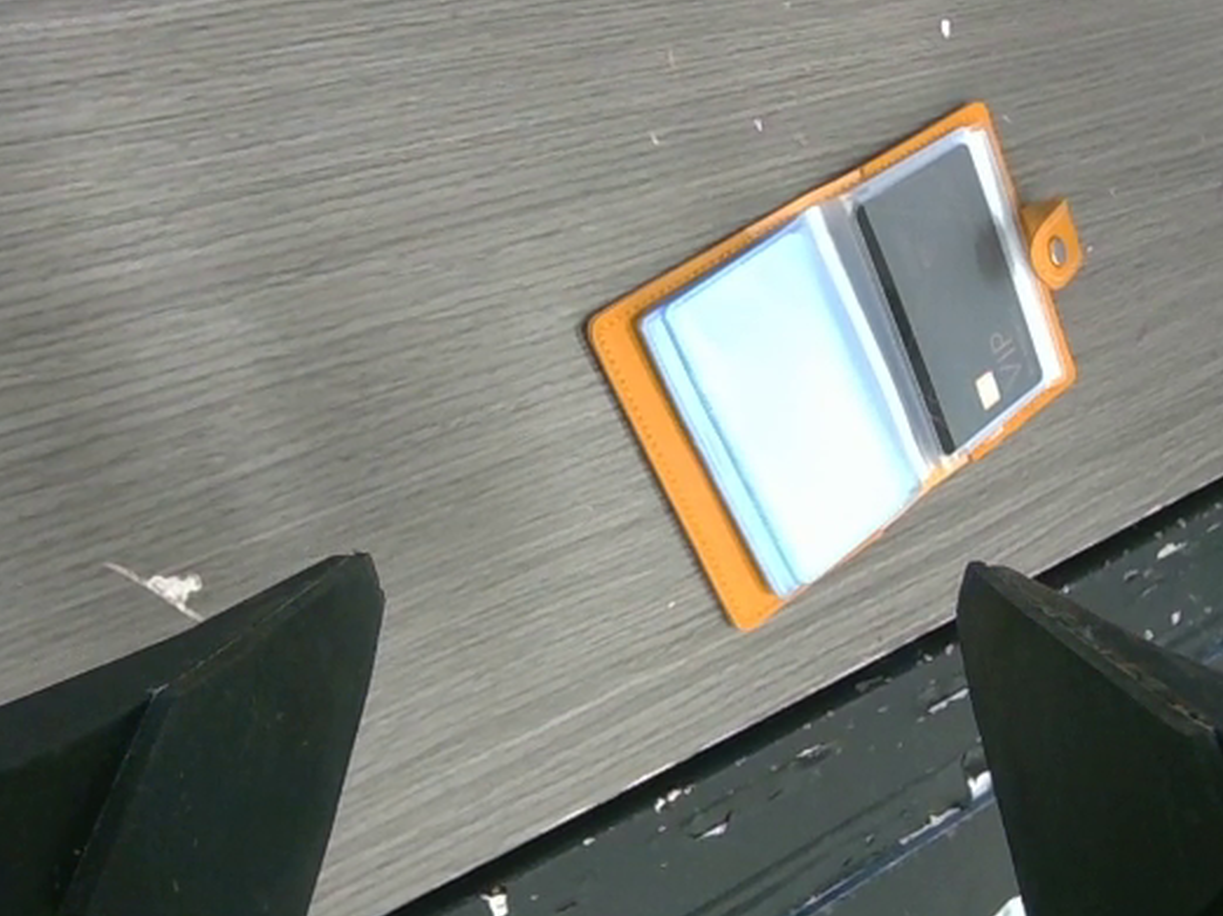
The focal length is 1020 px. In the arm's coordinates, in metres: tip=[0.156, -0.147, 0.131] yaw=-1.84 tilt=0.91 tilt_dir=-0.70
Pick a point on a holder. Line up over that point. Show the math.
Holder: pixel (701, 502)
Spot straight below the gripper: (436, 495)
Offset right in the picture ≈ 0.075 m
Offset up in the picture ≈ -0.006 m
Picture right, in the arm's axes = (cos(yaw), sin(yaw)) = (cos(-1.84), sin(-1.84)) = (-0.266, -0.964)
Picture up, in the arm's axes = (-sin(yaw), cos(yaw)) = (0.964, -0.266)
Move = offset right * picture right + offset up * picture up = 0.075 * (-0.266, -0.964) + (-0.006) * (0.964, -0.266) = (-0.026, -0.071) m
New position = tip + move = (0.156, -0.147) + (-0.026, -0.071) = (0.130, -0.218) m
Distance to move = sqrt((-0.026)^2 + (-0.071)^2) = 0.076 m
Lined up before moving (within 0.02 m)? 0.076 >= 0.02, so no
